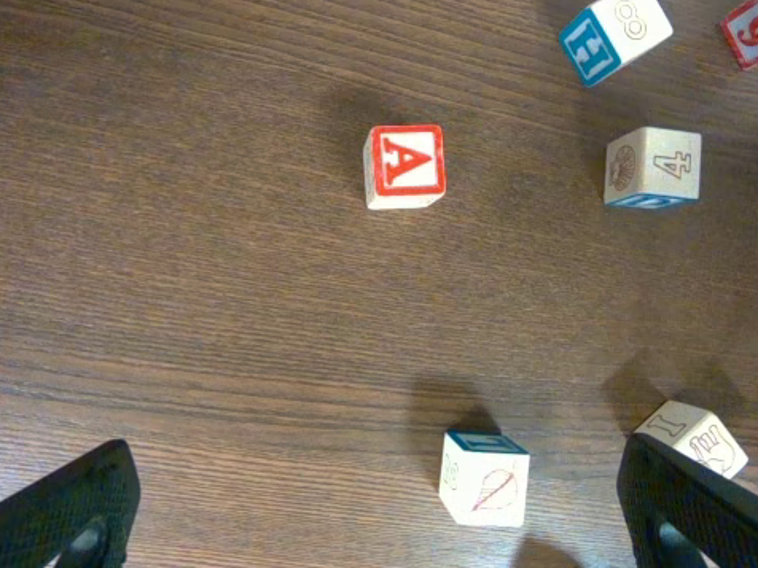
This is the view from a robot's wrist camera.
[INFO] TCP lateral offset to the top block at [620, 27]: 11 centimeters to the right
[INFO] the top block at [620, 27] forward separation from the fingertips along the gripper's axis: 19 centimeters
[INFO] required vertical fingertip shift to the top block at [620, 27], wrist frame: 7 centimeters up
